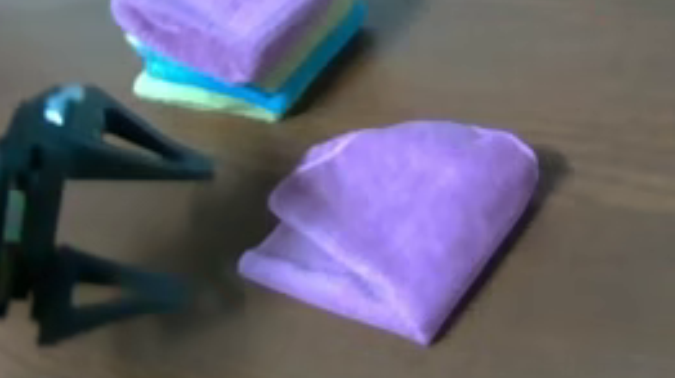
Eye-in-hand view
**Tell me the distance from the viewpoint to the spot at <622, 14>. (in cm) A rough figure will do. Number only.**
60

**Find the real distance, not the image one, between the spot at <361, 111> and the spot at <622, 14>. (in cm) A rough figure will do. Number only.**
21

**How far does the camera sit from the spot at <361, 111>? (in cm) A rough figure will do. Number only.**
64

**depth of the spot at <3, 39>
(in cm) A rough figure will do. Number only.**
101

**Of the two, the spot at <640, 369> and the spot at <369, 165>, which one is farther back?**
spot at <369, 165>

**From the camera's point of view, is the spot at <408, 6> or the spot at <403, 271> farther away?**
spot at <408, 6>

